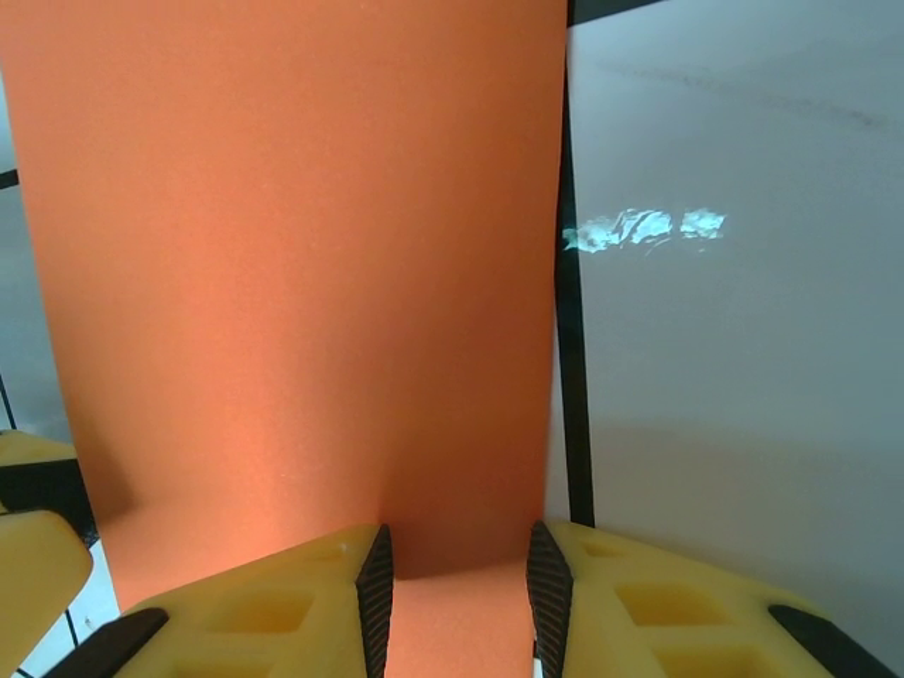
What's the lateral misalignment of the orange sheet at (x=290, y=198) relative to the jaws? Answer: 2.8 cm left.
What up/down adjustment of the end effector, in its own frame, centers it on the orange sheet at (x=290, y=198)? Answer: 5.4 cm up.
